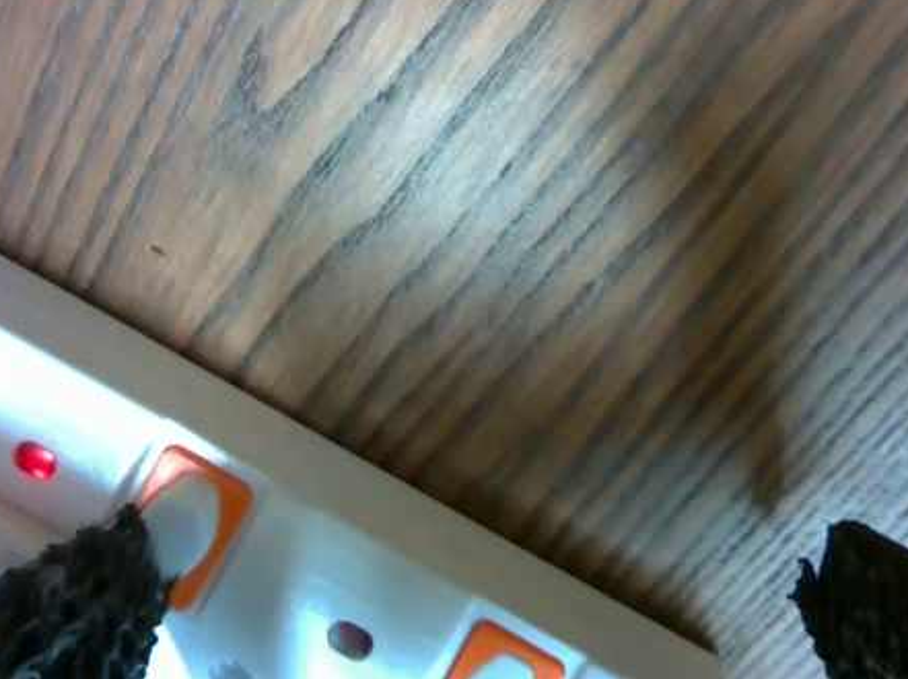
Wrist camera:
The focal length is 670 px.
fingertip line-up move for the small red light - Left: 7 centimetres / up: 1 centimetre
